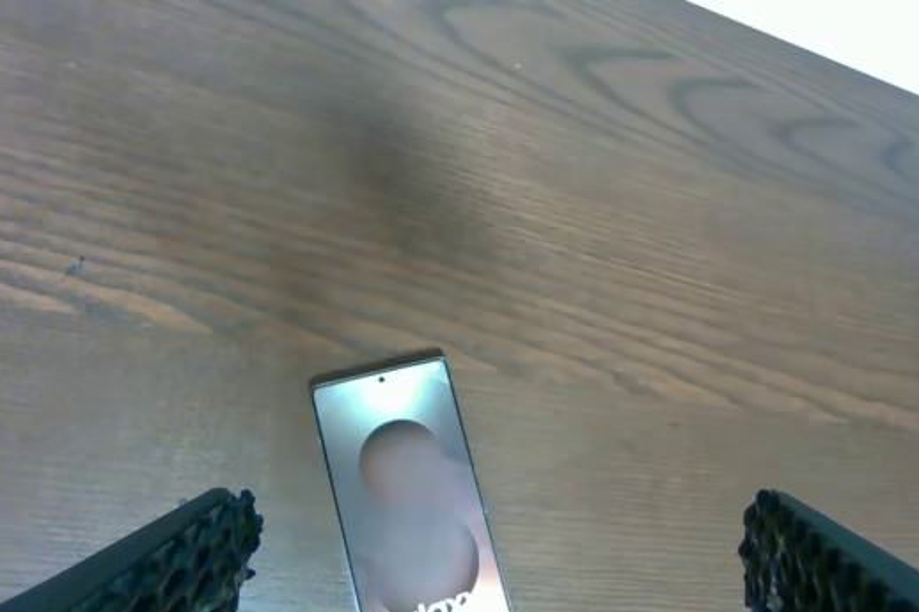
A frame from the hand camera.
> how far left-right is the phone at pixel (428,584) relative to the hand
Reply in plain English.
Something like 0.038 m left.
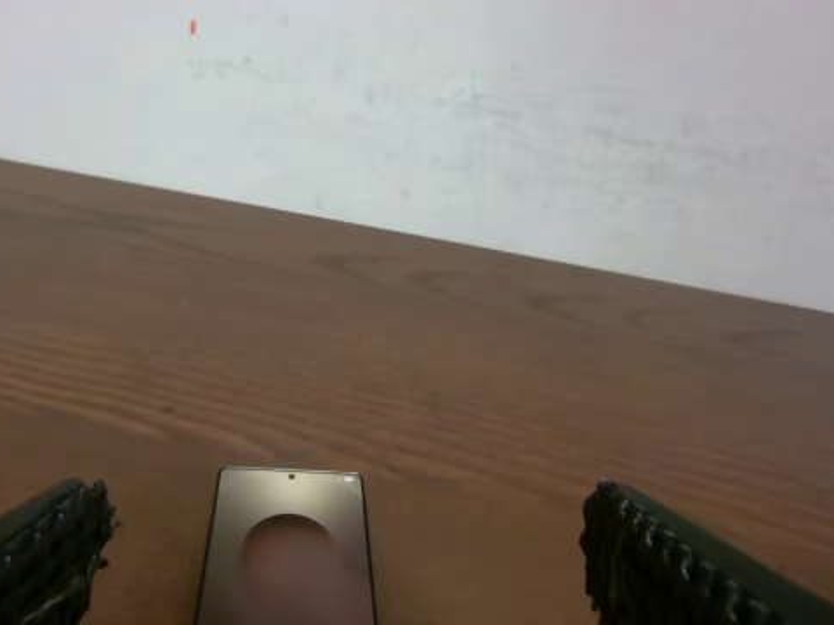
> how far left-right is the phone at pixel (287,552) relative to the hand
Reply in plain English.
Something like 0.029 m left.
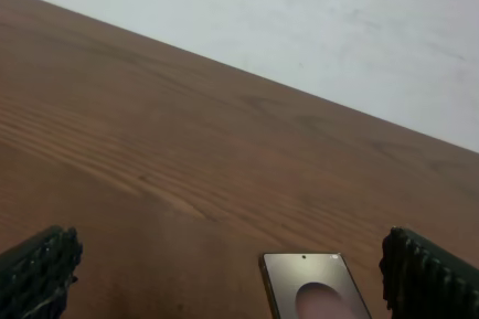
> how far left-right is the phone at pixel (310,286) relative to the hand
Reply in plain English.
Something like 0.062 m right.
